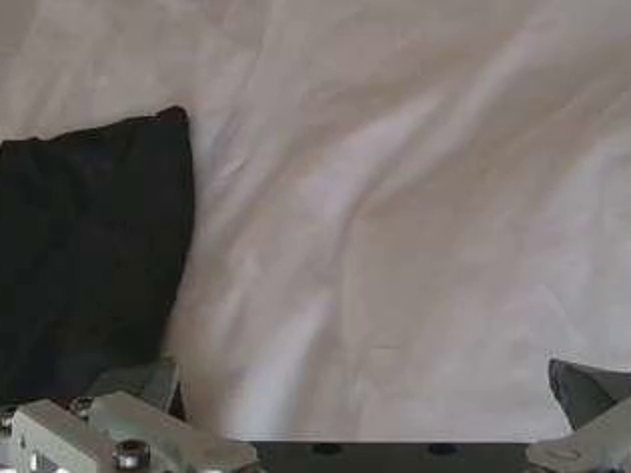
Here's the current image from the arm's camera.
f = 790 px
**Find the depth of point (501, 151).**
37.8 cm.

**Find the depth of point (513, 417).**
29.0 cm.

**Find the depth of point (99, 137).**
55.0 cm.

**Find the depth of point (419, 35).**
47.4 cm.

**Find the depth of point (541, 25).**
42.9 cm.

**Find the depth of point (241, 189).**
46.8 cm.

